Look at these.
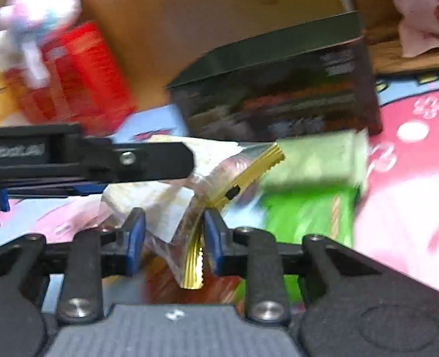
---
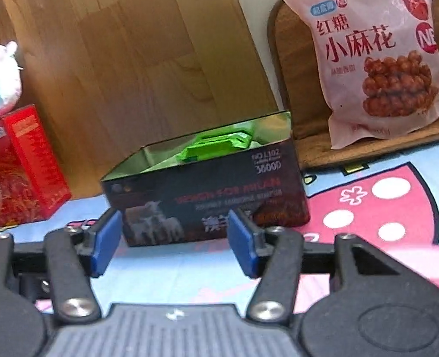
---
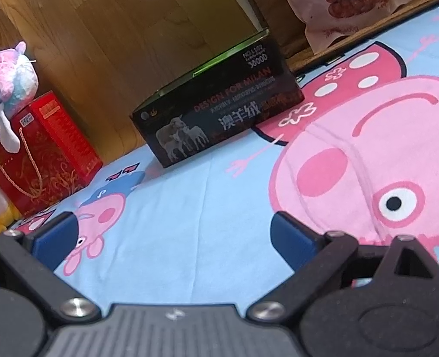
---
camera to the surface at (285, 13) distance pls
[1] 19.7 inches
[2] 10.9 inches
[1]
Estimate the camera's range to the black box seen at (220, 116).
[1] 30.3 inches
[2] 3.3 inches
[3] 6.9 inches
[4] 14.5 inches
[4]
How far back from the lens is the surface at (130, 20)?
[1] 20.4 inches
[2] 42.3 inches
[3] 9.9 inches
[1]
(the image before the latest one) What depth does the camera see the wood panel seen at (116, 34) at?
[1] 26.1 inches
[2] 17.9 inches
[2]
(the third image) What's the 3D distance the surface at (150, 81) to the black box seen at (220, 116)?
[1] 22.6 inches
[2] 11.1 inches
[2]
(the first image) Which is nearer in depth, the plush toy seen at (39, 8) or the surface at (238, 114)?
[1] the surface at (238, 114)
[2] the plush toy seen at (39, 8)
[1]
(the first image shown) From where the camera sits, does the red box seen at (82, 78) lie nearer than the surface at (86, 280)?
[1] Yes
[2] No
[2]
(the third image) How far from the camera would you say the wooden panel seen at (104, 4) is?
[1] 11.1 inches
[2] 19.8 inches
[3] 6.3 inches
[2]
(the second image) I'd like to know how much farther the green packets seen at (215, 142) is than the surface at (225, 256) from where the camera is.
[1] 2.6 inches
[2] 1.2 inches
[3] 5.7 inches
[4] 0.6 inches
[1]
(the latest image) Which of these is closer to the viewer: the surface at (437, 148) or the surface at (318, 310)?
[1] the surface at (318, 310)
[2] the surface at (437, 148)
[1]
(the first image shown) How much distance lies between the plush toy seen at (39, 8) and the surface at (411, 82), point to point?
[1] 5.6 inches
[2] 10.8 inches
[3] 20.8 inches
[3]
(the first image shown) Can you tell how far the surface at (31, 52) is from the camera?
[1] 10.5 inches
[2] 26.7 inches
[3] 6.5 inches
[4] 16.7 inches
[4]
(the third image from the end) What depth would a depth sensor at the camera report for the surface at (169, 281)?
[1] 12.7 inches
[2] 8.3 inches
[2]
